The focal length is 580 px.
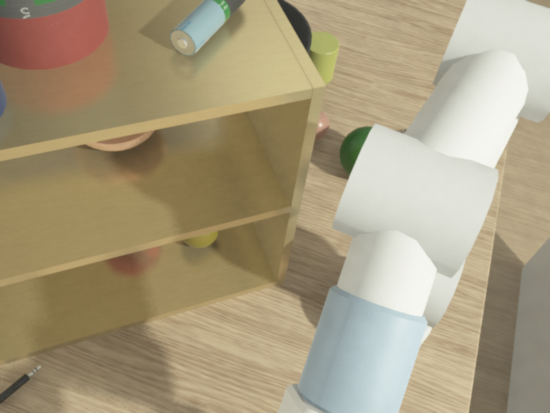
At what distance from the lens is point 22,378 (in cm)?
53.9

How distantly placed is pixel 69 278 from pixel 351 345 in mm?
357

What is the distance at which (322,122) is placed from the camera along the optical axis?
0.725 m

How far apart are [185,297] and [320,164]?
247 millimetres

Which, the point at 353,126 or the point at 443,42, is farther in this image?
the point at 443,42

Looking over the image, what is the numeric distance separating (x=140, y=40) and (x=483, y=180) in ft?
0.815

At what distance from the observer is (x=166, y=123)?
1.214 feet

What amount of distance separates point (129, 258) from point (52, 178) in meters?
0.147

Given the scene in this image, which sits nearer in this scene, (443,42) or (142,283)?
(142,283)

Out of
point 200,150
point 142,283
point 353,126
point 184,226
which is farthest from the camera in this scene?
point 353,126

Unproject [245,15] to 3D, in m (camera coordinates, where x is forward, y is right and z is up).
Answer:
(0.431, -0.022, 0.142)

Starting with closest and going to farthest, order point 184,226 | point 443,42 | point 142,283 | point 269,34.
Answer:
point 269,34
point 184,226
point 142,283
point 443,42

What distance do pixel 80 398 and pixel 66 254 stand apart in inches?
6.42

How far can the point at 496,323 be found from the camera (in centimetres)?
139.2

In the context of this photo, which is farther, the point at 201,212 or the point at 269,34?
the point at 201,212

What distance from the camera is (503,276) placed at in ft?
4.821

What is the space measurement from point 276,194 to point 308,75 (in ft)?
0.458

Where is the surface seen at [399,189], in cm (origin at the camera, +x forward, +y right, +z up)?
(34.9, 7.5, 1.0)

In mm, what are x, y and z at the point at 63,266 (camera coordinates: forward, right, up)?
(457, -167, -47)

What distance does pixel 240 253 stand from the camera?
63.4cm

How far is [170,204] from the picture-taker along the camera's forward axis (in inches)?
19.51

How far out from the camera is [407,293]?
357 millimetres

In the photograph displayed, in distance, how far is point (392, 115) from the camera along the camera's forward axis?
790 mm
